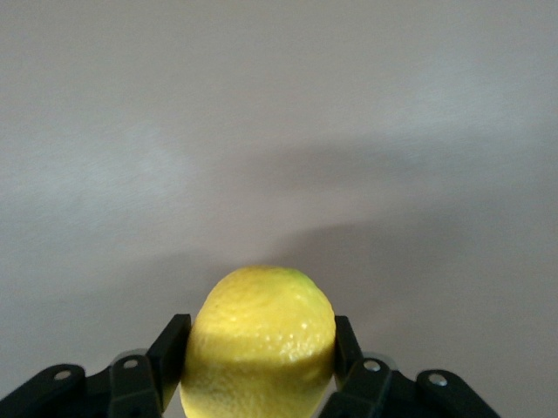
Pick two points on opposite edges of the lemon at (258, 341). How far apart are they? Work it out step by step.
Physical size ≈ 5.9 cm
Edge pixels: (187, 341), (333, 341)
Size in pixels = 333 − 187 = 146 px
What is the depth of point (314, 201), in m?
0.236
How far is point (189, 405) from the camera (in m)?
0.129
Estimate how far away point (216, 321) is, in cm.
13.1
